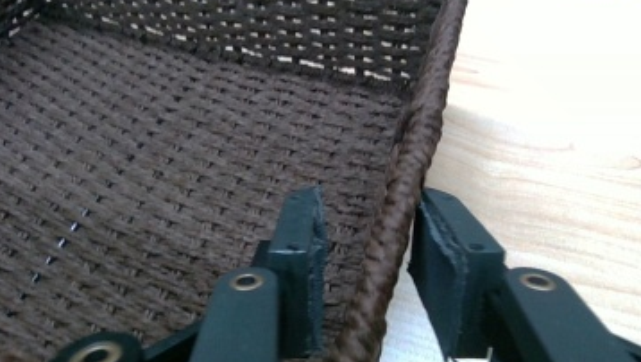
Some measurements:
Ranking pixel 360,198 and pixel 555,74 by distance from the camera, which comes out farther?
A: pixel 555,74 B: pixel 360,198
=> A
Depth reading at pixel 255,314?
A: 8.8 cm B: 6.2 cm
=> B
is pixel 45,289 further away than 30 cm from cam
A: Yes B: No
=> B
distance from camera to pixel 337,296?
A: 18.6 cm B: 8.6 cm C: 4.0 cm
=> A
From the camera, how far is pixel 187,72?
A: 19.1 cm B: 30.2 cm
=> B
